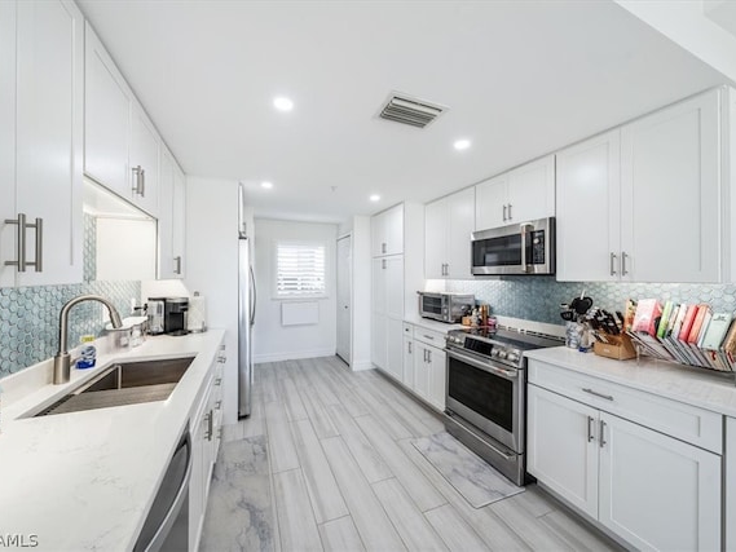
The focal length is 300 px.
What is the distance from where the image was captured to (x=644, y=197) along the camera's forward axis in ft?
5.82

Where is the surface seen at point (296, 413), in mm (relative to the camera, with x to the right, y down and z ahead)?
(-756, 1437, 3129)

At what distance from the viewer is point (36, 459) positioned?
2.71 ft

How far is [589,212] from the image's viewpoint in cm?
205

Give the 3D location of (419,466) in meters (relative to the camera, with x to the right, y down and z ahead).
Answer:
(0.38, 1.44, 2.29)

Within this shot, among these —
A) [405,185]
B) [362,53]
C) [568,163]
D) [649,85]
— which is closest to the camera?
[362,53]

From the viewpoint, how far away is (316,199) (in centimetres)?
364

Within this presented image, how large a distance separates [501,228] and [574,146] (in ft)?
2.44

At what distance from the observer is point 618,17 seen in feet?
3.61

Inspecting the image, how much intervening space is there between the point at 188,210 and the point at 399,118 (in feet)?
7.11

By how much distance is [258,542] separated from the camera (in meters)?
1.61

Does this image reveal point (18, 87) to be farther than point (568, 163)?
No

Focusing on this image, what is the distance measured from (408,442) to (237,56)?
9.45 ft

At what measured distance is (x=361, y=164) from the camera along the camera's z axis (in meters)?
2.54

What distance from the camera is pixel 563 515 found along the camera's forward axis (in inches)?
73.5

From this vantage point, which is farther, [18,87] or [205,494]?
[205,494]

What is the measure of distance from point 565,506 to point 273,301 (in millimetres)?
4273

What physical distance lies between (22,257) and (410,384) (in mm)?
3383

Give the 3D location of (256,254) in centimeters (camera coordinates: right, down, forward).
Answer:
(-183, -36, 485)

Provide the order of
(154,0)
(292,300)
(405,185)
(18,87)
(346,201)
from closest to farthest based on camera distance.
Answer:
(18,87) → (154,0) → (405,185) → (346,201) → (292,300)

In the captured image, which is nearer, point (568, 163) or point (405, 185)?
point (568, 163)

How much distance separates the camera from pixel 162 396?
1399mm

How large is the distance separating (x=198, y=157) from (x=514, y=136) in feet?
7.69
